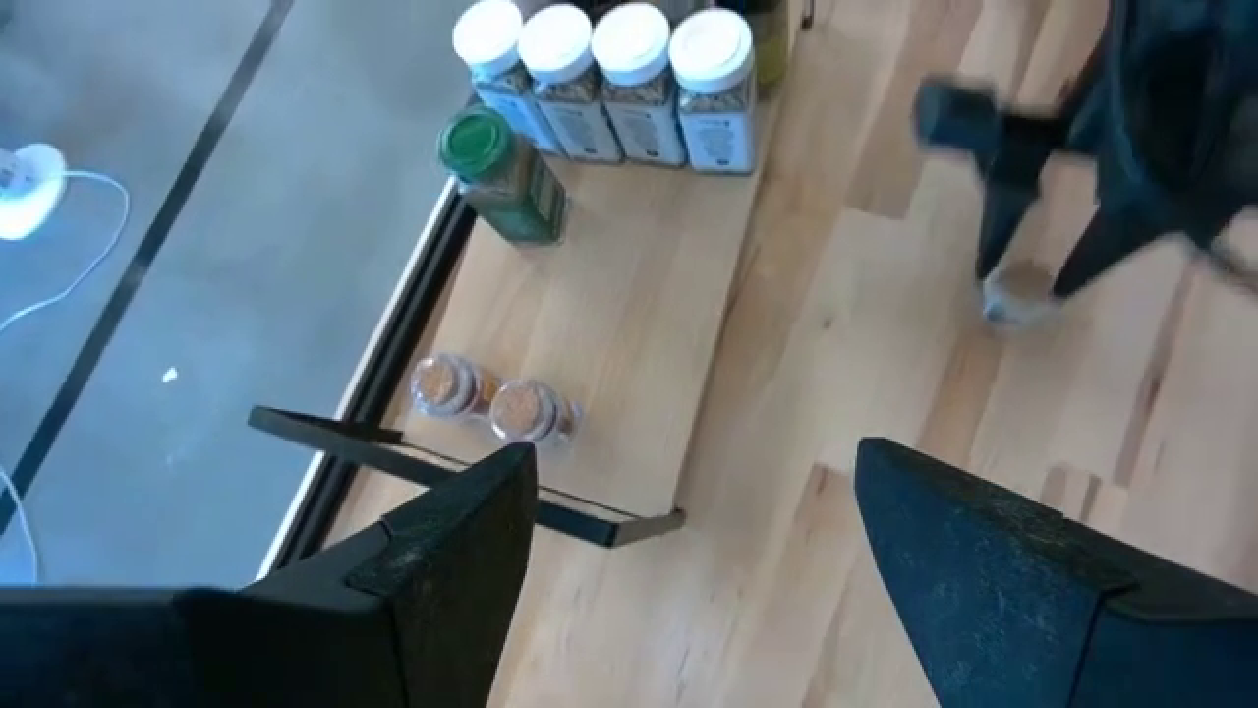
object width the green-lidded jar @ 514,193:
5 centimetres
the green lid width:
4 centimetres
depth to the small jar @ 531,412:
38 centimetres
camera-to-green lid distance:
36 centimetres
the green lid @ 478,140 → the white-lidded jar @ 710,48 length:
14 centimetres
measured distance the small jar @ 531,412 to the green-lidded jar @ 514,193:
13 centimetres
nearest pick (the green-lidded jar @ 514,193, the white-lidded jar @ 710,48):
the white-lidded jar
